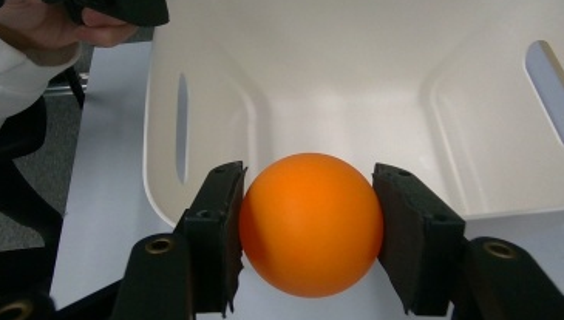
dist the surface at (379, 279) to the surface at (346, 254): 224 mm
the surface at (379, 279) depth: 277 mm
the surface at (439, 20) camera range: 284 mm
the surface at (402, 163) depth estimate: 326 mm
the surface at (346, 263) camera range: 78 mm
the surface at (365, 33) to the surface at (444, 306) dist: 262 mm
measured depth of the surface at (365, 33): 291 mm
